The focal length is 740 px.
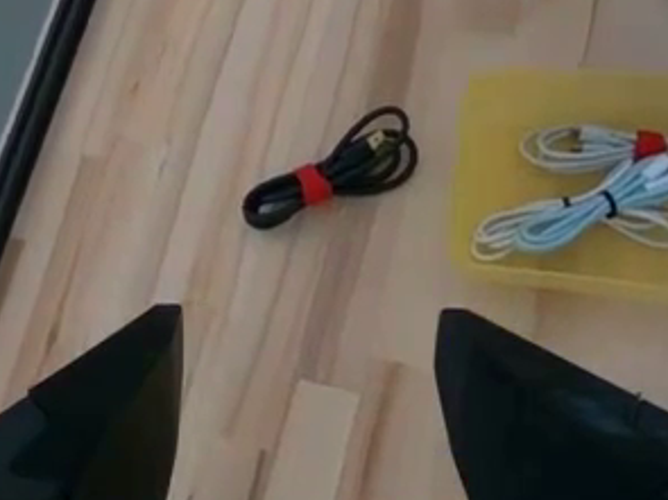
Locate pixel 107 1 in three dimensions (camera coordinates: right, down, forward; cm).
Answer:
(-19.3, -21.2, 59.8)

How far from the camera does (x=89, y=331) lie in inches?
20.74

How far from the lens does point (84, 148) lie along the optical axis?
0.565 metres

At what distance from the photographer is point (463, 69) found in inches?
21.11

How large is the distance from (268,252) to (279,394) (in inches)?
3.93

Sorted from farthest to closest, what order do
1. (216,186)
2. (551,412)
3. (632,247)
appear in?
(216,186) > (632,247) > (551,412)

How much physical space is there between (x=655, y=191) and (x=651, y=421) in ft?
1.376

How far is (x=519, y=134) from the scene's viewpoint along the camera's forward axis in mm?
518

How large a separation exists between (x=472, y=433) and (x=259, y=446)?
414mm

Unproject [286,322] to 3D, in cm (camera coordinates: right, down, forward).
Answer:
(-3.4, 5.0, 50.8)

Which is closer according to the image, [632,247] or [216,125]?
[632,247]

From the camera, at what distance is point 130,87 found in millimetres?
573

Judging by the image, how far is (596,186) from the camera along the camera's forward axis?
1.558 ft

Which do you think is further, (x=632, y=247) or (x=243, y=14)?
(x=243, y=14)

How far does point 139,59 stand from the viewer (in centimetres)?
57.9

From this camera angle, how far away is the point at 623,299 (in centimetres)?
48.3

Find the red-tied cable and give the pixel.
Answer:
(331, 177)

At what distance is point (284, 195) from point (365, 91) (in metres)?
0.106
